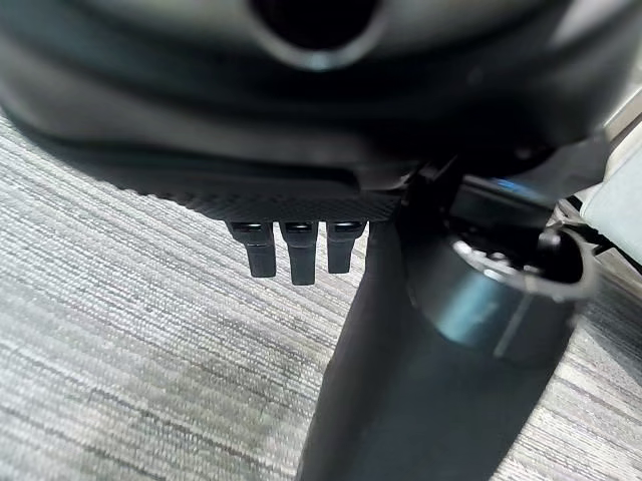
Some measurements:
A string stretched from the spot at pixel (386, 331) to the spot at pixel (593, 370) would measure 447 millimetres.
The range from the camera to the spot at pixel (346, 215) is 86 millimetres.
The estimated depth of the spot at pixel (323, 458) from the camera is 82 millimetres.
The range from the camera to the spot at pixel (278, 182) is 62 millimetres.
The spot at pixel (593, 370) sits 368 millimetres from the camera.
